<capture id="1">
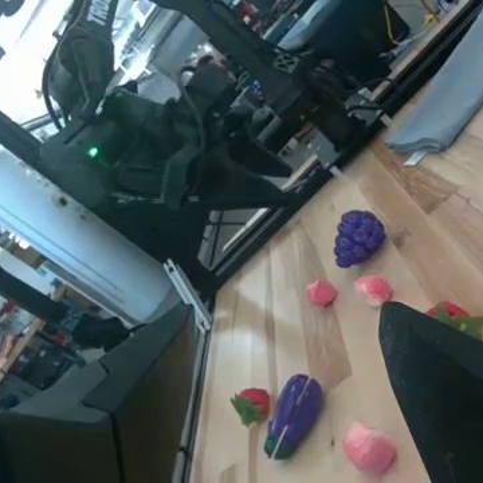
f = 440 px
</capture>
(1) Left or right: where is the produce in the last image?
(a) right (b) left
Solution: a
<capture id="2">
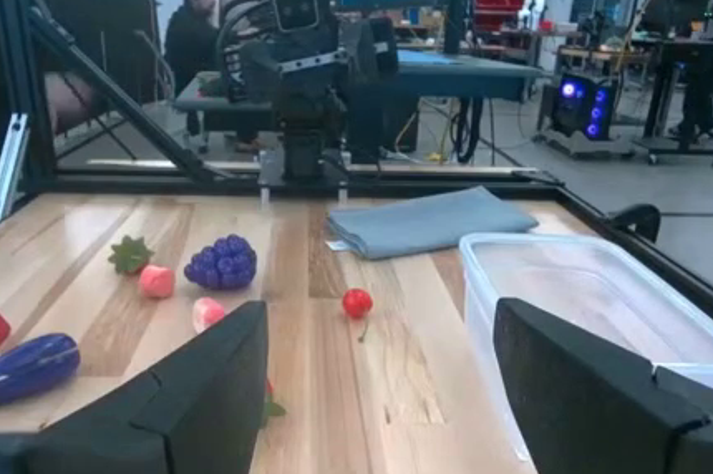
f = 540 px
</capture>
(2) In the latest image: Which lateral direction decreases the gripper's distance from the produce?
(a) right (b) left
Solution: b
